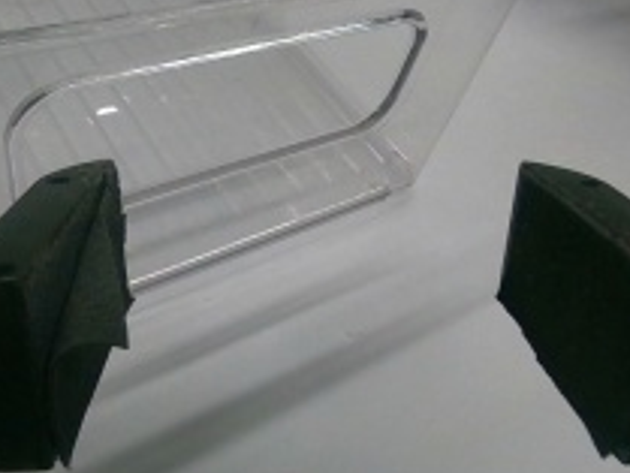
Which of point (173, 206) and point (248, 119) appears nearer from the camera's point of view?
point (173, 206)

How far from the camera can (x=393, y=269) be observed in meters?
0.183

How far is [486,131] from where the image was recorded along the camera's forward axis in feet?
0.767

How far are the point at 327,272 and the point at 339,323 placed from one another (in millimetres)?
16

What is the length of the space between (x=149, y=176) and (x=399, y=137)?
0.070 m

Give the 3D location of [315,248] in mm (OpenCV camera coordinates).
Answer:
(0, 3, 181)

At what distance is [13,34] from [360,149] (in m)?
0.134

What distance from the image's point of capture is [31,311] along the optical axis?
72 millimetres

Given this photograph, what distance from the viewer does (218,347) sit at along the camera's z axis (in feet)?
0.508

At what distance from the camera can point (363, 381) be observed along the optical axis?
16.0 cm

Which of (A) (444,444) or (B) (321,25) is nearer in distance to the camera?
(B) (321,25)

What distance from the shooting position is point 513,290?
0.108 meters

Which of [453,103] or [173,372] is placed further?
[453,103]

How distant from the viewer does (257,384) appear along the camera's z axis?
152 mm

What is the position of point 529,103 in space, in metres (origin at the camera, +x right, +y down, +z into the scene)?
(0.080, -0.050, 0.251)

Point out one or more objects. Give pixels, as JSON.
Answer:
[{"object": "bin", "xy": [97, 100]}]

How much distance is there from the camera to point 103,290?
9.5cm

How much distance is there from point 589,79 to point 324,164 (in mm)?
137
